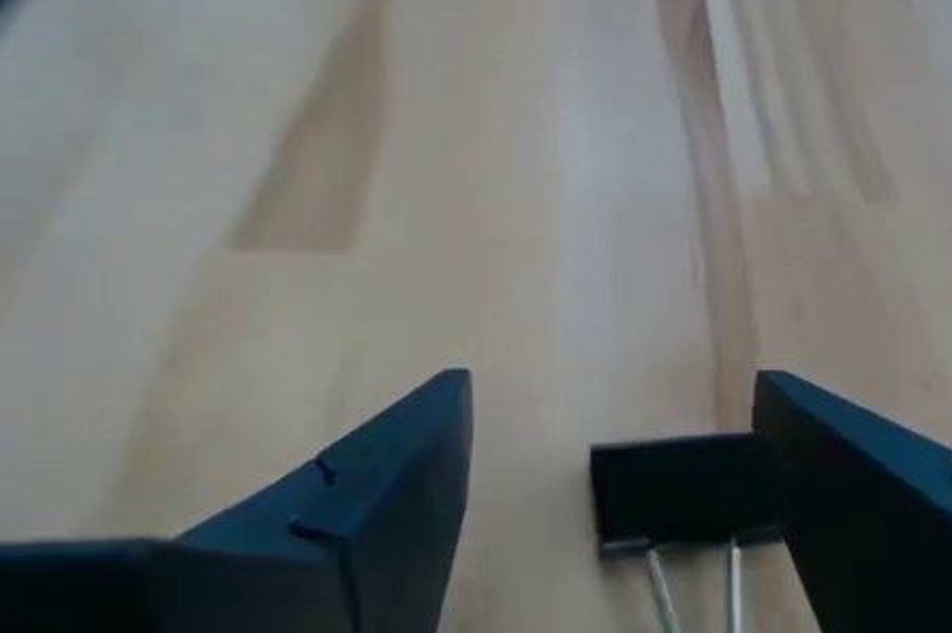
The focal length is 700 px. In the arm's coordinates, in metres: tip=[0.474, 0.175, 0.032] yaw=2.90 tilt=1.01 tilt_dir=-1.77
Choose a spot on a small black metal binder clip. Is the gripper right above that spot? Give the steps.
Small black metal binder clip: at (683, 492)
Where the gripper would land: (623, 448)
Offset right in the picture ≈ 0.010 m
Offset up in the picture ≈ -0.007 m
Picture right, in the arm's axes = (cos(yaw), sin(yaw)) = (cos(2.90), sin(2.90)) = (-0.971, 0.239)
Picture up, in the arm's axes = (-sin(yaw), cos(yaw)) = (-0.239, -0.971)
Move = offset right × picture right + offset up × picture up = 0.010 × (-0.971, 0.239) + (-0.007) × (-0.239, -0.971) = (-0.008, 0.009) m
New position = tip + move = (0.474, 0.175) + (-0.008, 0.009) = (0.466, 0.184) m
Distance to move = √((-0.008)² + 0.009²) = 0.012 m
Lined up (within 0.02 m)? 0.012 < 0.02, so yes
